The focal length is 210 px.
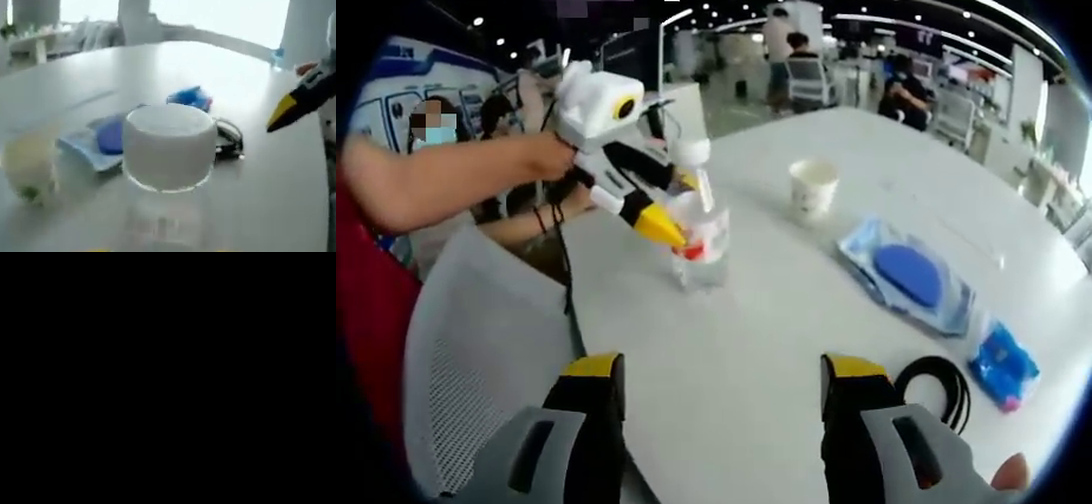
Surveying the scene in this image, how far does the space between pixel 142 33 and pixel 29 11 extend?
4497 mm

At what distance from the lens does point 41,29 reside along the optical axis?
2.698 m

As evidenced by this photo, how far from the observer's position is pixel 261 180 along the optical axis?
314mm

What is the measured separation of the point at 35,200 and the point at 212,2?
2.664 m

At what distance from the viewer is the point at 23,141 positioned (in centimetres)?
21.4

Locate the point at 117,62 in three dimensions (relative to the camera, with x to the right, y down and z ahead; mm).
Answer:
(-217, -286, 892)

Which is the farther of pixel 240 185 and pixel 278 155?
pixel 278 155

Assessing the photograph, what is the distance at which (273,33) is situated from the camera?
1965 millimetres

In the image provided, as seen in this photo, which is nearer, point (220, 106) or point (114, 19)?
point (220, 106)

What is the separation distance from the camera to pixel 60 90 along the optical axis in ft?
1.841

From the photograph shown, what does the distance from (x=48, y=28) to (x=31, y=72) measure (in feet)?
9.100

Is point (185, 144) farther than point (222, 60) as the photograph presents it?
No

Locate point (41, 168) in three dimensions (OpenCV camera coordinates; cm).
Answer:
(-13.0, 3.9, 18.7)

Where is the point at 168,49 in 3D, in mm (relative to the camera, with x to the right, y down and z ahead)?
(6, -510, 1346)

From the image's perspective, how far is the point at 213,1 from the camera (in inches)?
86.75

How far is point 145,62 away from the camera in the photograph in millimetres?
924

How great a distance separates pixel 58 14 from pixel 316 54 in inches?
172.19

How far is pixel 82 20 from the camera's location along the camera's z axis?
2496 mm

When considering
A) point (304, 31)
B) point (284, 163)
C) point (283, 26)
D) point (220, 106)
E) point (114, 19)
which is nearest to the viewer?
point (284, 163)

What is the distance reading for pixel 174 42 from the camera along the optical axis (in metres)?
1.764

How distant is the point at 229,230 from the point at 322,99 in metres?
0.192

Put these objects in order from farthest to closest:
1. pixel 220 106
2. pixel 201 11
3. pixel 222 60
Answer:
pixel 201 11
pixel 222 60
pixel 220 106

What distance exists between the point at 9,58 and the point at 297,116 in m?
3.291
